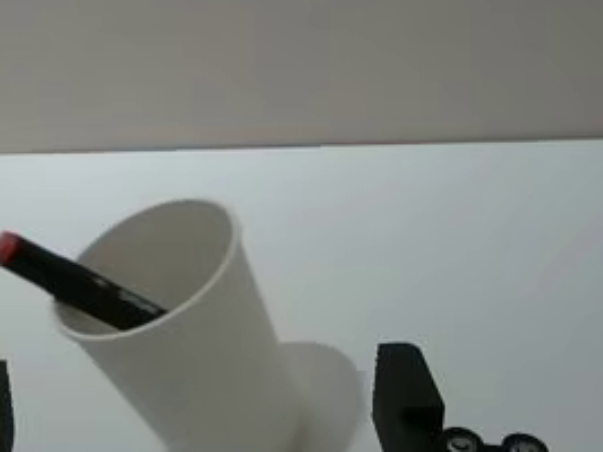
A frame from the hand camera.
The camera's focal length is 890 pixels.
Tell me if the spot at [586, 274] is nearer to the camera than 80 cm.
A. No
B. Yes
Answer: B.
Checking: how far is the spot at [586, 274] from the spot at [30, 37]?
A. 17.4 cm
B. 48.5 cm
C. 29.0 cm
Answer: B.
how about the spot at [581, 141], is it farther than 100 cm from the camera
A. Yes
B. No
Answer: B.
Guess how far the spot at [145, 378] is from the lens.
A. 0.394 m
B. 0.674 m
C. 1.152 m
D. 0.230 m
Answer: A.
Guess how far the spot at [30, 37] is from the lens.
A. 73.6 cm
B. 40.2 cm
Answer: A.
